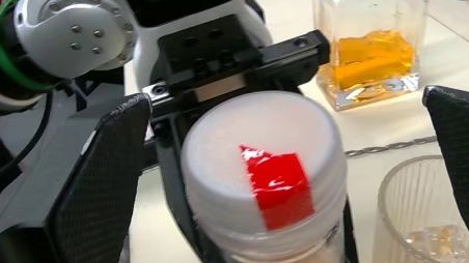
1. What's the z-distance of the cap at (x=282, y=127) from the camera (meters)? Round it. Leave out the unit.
0.09
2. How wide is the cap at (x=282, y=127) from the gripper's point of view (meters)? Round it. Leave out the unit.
0.04
